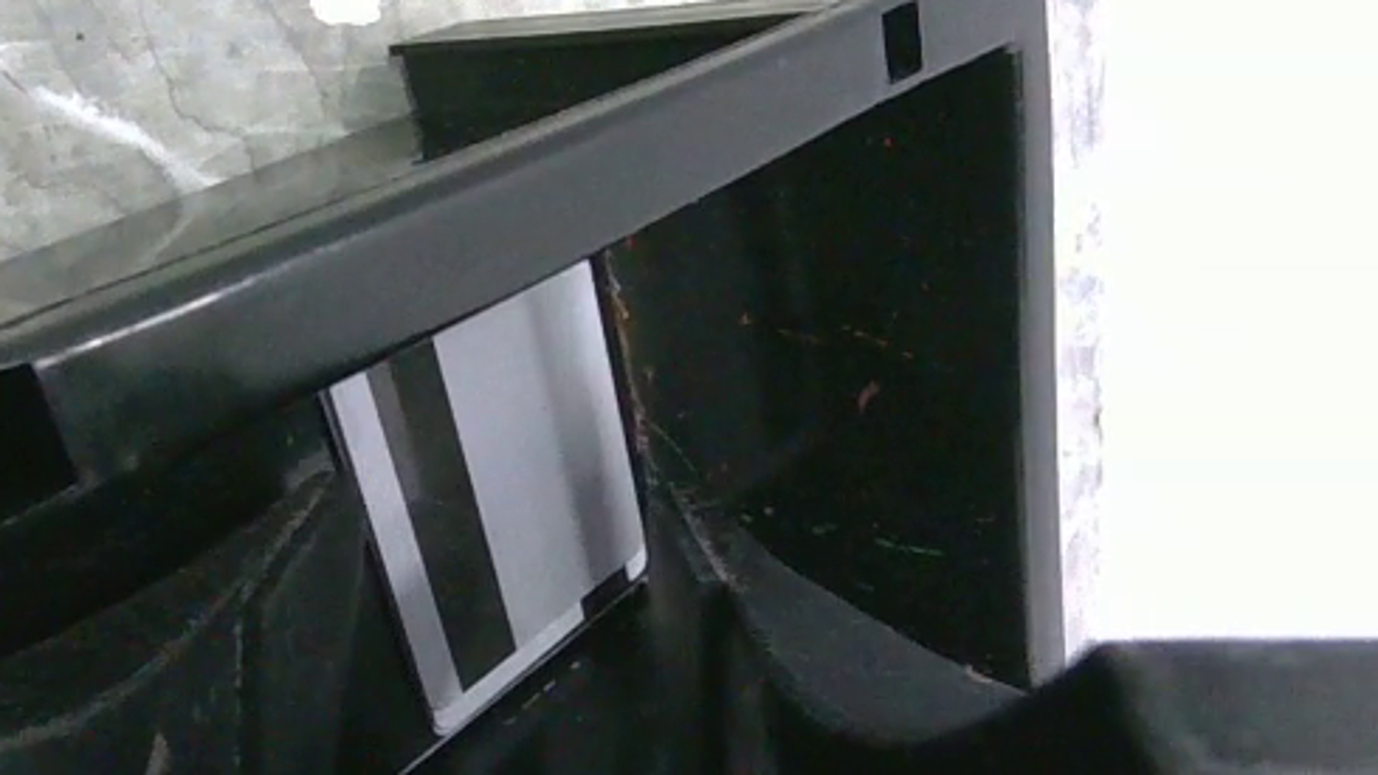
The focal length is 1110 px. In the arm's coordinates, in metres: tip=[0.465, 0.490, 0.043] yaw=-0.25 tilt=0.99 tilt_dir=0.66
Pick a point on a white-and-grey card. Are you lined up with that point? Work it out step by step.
White-and-grey card: at (483, 497)
Going straight down, the gripper lands at: (410, 452)
Offset right in the picture ≈ 0.015 m
Offset up in the picture ≈ -0.010 m
Picture right, in the arm's axes = (cos(yaw), sin(yaw)) = (cos(-0.25), sin(-0.25)) = (0.969, -0.247)
Picture up, in the arm's axes = (-sin(yaw), cos(yaw)) = (0.247, 0.969)
Move = offset right · picture right + offset up · picture up = 0.015 · (0.969, -0.247) + (-0.010) · (0.247, 0.969) = (0.012, -0.013) m
Goal = tip + move = (0.465, 0.490) + (0.012, -0.013) = (0.477, 0.477) m
Length of the move = √(0.012² + (-0.013)²) = 0.018 m
Lined up (within 0.02 m)? 0.018 < 0.02, so yes
